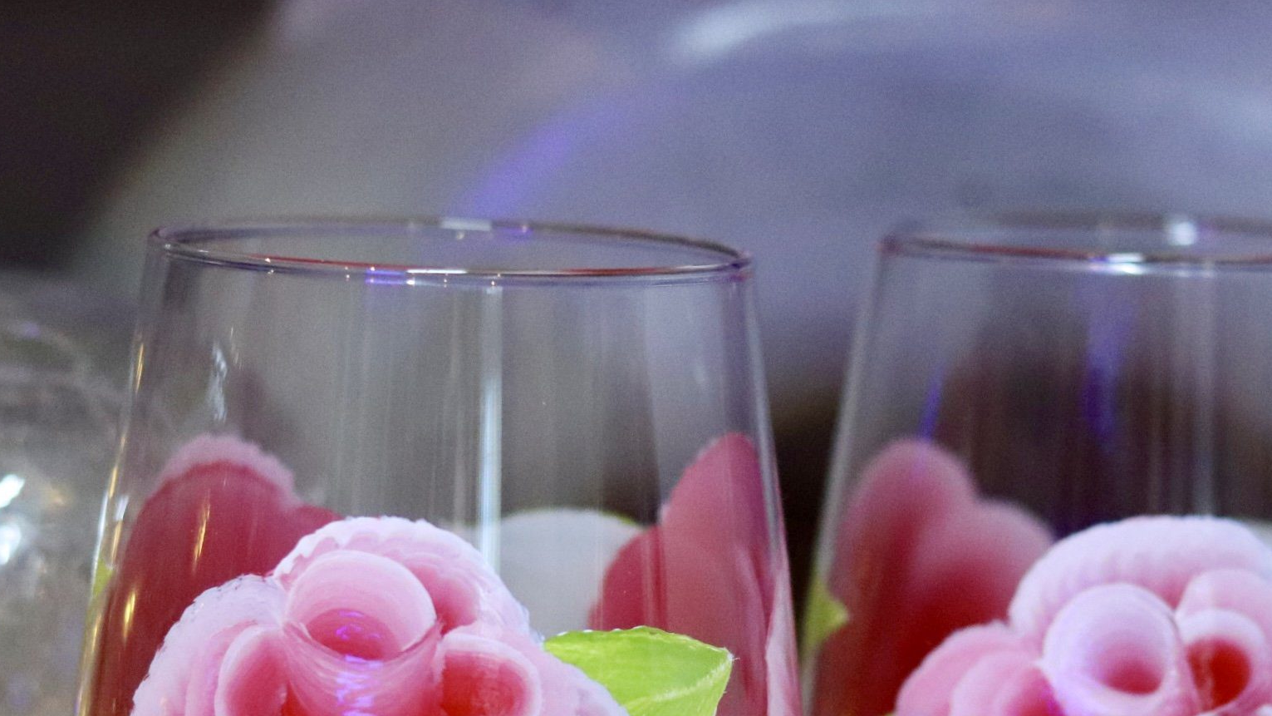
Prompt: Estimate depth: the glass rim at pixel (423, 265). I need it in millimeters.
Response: 480

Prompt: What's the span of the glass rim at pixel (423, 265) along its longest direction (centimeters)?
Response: 7.4

